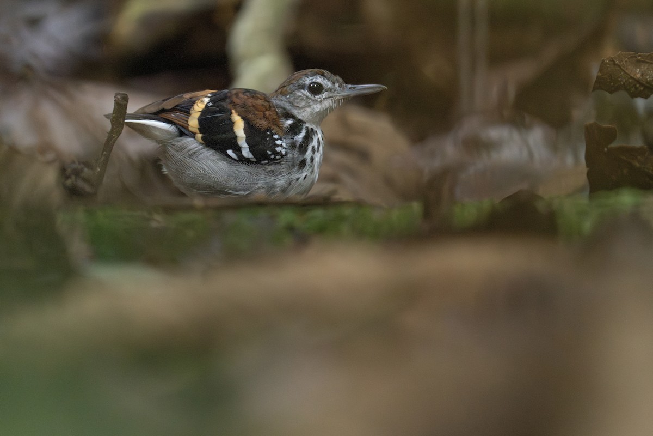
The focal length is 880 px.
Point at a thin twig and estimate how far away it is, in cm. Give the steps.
Pixel: (111, 137)
Edges: (96, 187), (124, 92)
Apparent size = √((124 - 96)² + (187 - 92)²) = 99 px
True size ≈ 3.4 cm
Depth = focal length · true size / apparent size = 880 · 3.4 / 99 = 30.2 cm
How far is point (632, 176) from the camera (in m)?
0.304
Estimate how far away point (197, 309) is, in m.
0.219
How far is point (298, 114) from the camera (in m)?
0.330
